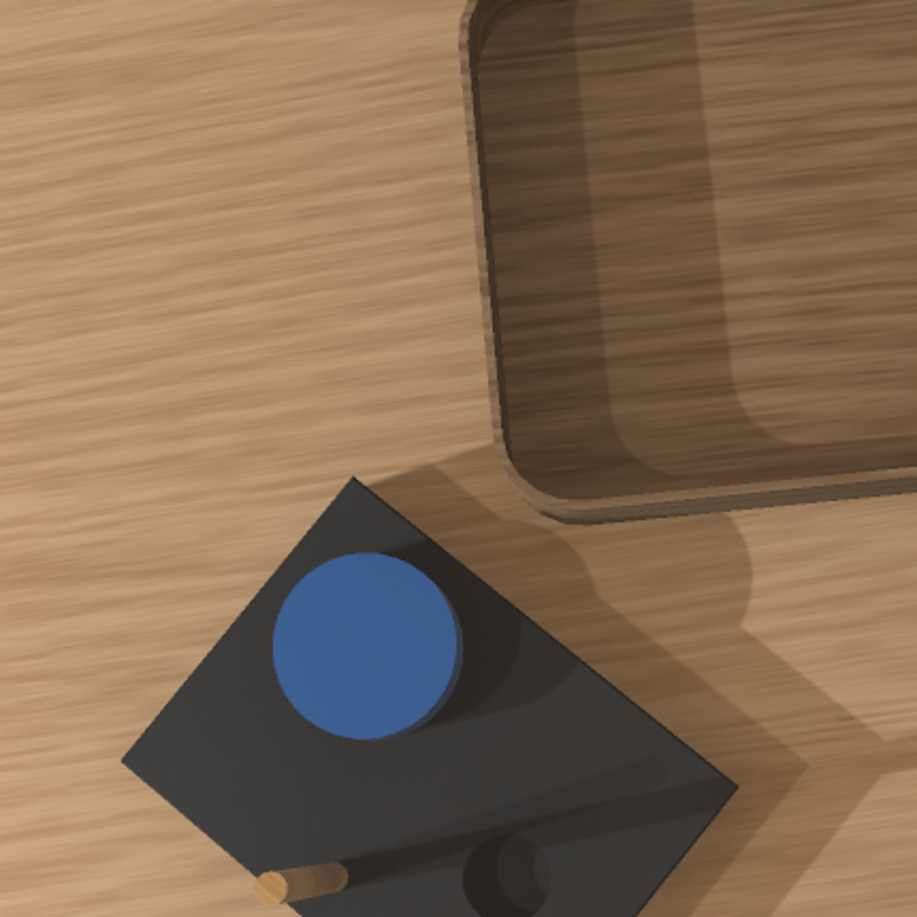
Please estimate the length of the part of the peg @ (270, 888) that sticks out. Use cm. 5.0
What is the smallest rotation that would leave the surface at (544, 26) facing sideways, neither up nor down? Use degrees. 90
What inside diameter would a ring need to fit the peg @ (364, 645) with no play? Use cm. 3.0
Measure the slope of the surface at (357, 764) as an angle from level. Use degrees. 0
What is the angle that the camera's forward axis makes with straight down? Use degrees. 12
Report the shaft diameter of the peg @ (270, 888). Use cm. 0.5
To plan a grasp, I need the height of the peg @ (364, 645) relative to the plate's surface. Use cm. 1.0
